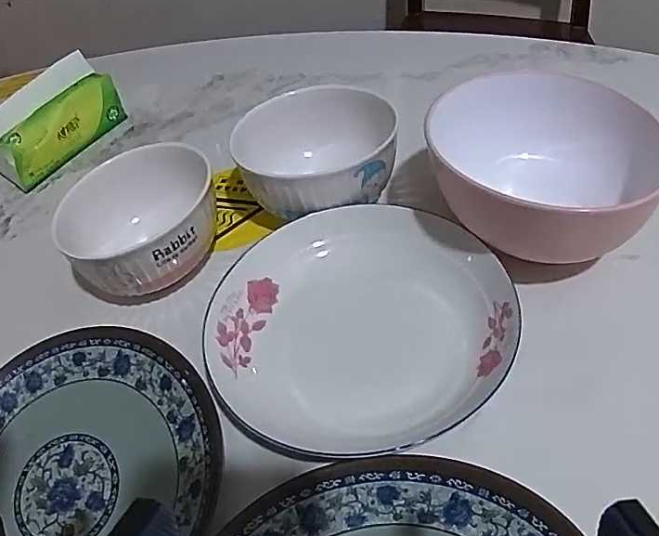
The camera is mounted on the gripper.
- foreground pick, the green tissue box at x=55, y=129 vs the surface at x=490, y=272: The surface at x=490, y=272
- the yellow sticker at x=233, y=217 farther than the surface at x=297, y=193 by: 0.070 m
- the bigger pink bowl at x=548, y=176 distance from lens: 0.385 m
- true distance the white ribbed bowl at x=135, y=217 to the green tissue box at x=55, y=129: 0.184 m
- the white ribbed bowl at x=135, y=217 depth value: 0.409 m
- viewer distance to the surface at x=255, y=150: 0.403 m
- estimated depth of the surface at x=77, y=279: 0.406 m
